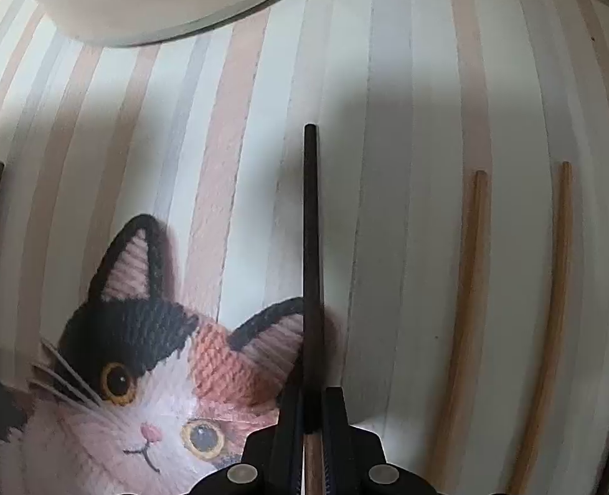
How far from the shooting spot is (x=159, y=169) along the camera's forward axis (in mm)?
144

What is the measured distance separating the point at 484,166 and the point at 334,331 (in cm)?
8.6

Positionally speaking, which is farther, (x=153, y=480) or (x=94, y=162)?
(x=94, y=162)

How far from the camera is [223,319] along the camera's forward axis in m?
0.134

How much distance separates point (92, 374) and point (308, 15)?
0.178 meters

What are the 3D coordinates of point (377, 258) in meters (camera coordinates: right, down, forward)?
(0.025, 0.004, 0.134)

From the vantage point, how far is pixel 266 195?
14.0 centimetres

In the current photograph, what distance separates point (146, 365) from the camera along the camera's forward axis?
0.436ft

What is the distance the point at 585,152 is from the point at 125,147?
19.9 cm

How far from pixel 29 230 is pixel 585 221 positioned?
0.800ft

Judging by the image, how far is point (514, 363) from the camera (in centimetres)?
12.6

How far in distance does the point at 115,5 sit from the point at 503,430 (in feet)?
0.752

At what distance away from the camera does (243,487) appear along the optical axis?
0.221ft

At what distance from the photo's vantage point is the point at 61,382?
5.24 inches

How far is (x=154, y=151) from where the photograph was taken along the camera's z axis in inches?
5.73

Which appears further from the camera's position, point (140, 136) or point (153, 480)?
point (140, 136)

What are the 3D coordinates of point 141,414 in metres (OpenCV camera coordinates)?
(-0.064, 0.063, 0.130)

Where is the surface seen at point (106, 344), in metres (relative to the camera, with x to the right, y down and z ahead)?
(-0.078, 0.036, 0.135)

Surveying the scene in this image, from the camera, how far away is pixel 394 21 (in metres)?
0.149

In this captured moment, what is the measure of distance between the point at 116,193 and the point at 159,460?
0.353ft
